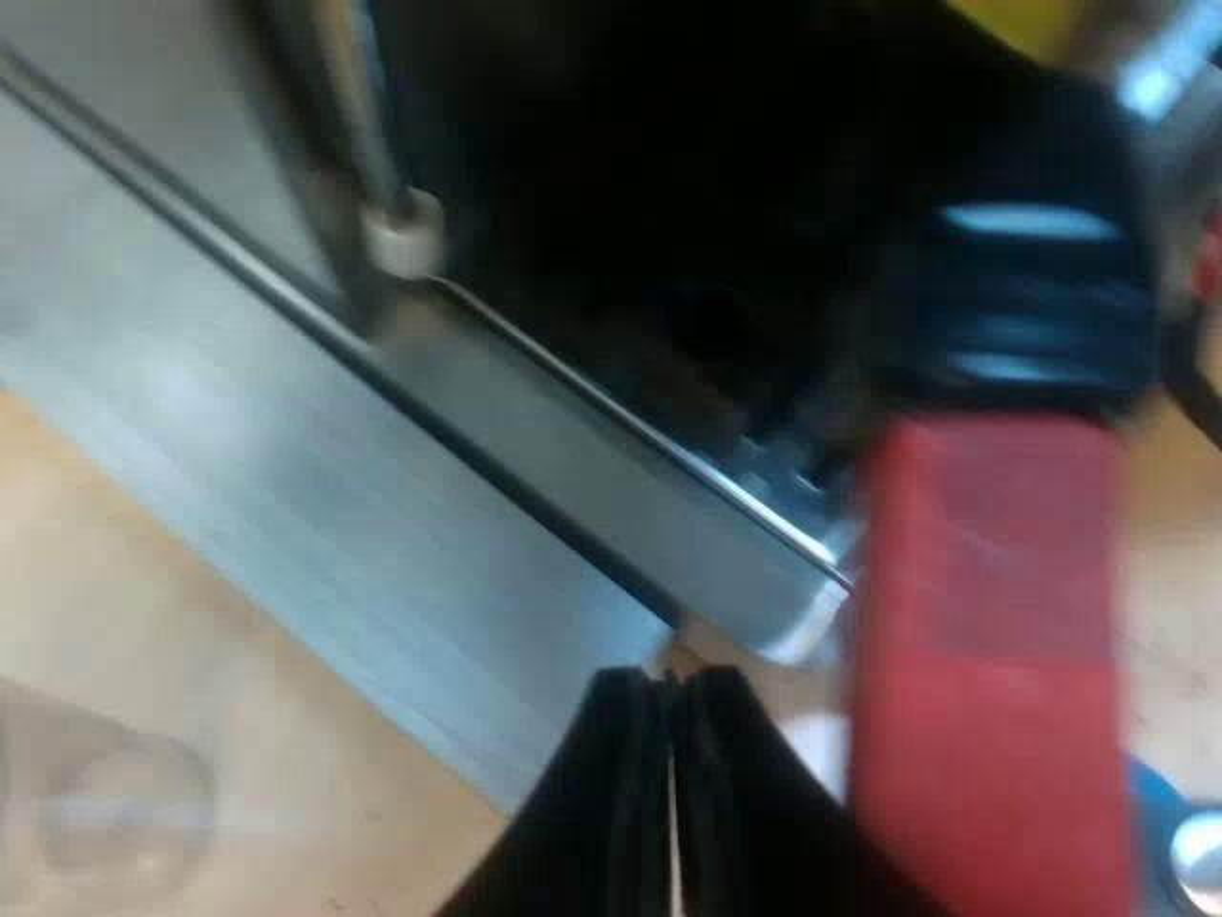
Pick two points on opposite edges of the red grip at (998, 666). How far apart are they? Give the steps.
Physical span: about 2.0 cm
Endpoints: (850, 666), (1117, 666)
Span in the image = 1117 - 850 = 267 px
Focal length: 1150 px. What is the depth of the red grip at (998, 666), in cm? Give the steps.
Distance = focal length * physical span / span in the image = 1150 * 2.0 / 267 = 8.6 cm
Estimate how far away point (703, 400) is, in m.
0.25
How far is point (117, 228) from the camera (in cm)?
26.8
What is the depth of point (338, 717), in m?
0.29
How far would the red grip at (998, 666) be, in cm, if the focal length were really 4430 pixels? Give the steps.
Distance = focal length * physical span / span in the image = 4430 * 2.0 / 267 = 33.2 cm
